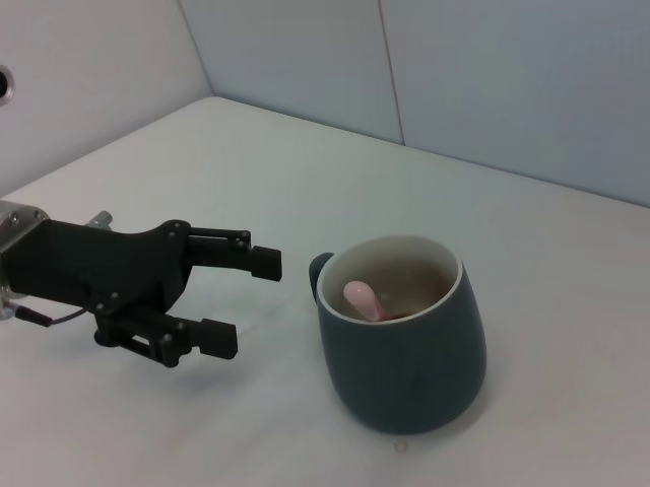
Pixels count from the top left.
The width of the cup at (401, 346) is 8.8 cm.
